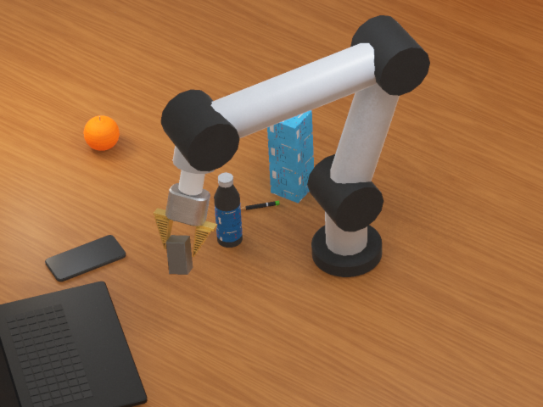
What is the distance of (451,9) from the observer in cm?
528.9

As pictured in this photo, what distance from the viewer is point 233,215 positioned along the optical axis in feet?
15.332

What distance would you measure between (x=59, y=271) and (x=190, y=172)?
0.466m

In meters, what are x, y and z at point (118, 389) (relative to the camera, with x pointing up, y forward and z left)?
(-0.349, 4.425, 0.287)

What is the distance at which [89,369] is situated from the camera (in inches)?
175.92

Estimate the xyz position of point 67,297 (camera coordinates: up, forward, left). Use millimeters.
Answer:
(-184, 4620, 400)

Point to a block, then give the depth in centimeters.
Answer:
(179,254), 445.1 centimeters

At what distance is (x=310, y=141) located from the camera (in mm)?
4769

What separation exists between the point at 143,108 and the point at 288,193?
0.438 metres

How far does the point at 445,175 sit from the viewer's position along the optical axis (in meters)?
4.863

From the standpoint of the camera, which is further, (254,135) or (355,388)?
(254,135)

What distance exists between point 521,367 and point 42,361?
90.7 cm

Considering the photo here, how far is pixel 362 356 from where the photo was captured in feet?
14.700

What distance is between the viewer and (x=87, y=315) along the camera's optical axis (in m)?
4.580

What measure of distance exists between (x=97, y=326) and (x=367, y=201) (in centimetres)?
57.4

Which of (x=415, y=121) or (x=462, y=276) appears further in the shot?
(x=415, y=121)

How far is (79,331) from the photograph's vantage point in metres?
4.547

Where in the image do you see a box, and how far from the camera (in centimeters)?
[291,156], 474.2 centimeters
